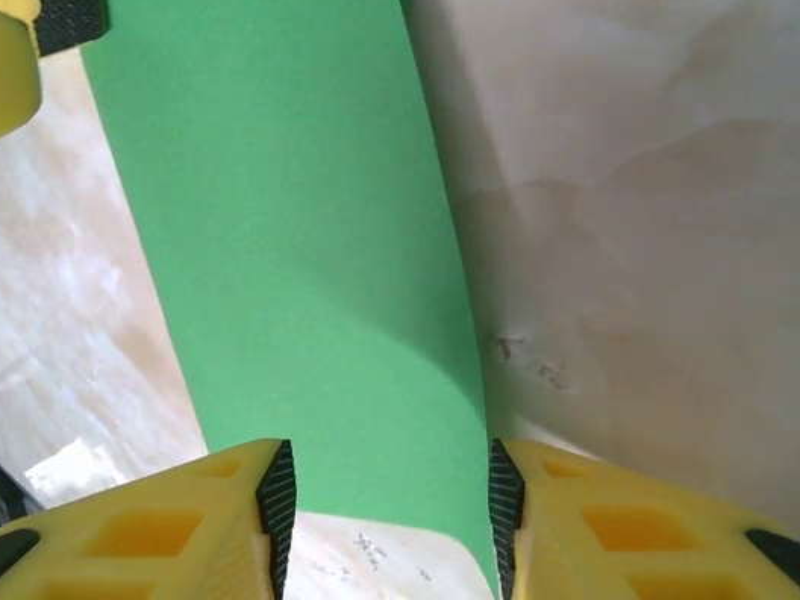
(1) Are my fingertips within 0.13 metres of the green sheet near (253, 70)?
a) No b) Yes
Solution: b
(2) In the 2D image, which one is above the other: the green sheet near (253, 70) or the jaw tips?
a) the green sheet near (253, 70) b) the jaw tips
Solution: a
